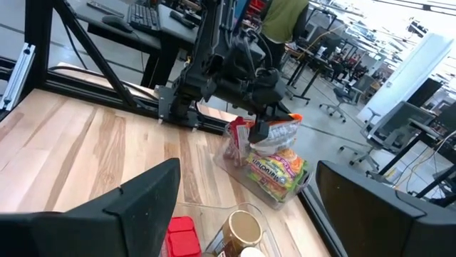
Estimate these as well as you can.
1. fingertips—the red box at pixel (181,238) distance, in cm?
Distance is 26.8 cm.
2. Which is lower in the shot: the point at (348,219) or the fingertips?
In the shot, the point at (348,219) appears lower than the fingertips.
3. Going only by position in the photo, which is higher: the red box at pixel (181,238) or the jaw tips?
In the photo, the jaw tips appear higher than the red box at pixel (181,238).
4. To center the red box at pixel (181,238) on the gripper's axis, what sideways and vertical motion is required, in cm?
Go 7.7 cm to the left and 20.4 cm down.
